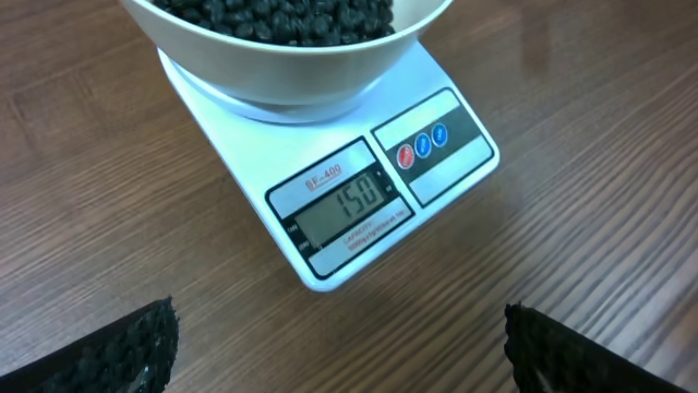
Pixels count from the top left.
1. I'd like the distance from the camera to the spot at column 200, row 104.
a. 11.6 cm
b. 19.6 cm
b.
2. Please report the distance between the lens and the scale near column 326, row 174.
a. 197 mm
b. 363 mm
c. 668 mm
a.
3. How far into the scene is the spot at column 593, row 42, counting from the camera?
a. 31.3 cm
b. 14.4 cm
a.
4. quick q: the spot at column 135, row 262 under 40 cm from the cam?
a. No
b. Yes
b.
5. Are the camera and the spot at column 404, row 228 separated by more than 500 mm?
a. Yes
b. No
b.
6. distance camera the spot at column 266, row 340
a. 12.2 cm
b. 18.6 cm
b.
